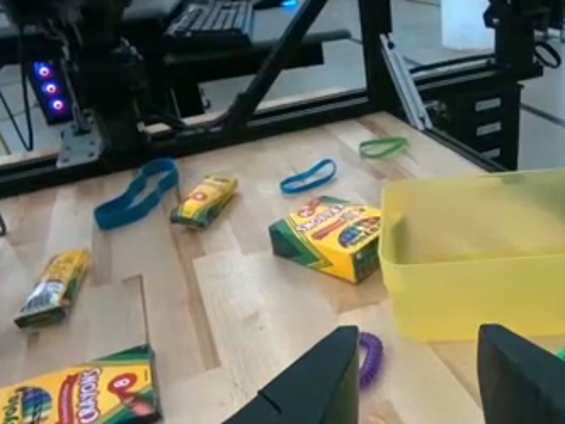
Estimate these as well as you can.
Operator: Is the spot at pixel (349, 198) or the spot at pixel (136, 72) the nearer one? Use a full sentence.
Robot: Between the spot at pixel (349, 198) and the spot at pixel (136, 72), the lens is nearest to the spot at pixel (349, 198).
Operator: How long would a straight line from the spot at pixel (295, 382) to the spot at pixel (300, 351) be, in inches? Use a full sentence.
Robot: As the crow flies, the spot at pixel (295, 382) to the spot at pixel (300, 351) is 12.1 inches.
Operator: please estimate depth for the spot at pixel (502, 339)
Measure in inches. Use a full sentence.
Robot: The photo places the spot at pixel (502, 339) at a depth of 3.6 inches.
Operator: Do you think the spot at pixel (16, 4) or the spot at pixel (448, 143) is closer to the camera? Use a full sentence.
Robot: Depth-wise, of the spot at pixel (16, 4) and the spot at pixel (448, 143), the nearer is the spot at pixel (16, 4).
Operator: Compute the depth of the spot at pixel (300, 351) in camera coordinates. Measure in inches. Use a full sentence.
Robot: The spot at pixel (300, 351) has a depth from the camera of 14.8 inches.
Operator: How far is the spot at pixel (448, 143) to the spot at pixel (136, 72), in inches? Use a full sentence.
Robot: As the crow flies, the spot at pixel (448, 143) to the spot at pixel (136, 72) is 15.2 inches.
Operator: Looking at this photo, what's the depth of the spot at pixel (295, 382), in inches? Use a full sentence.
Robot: Measured from the camera, the spot at pixel (295, 382) is 3.1 inches away.
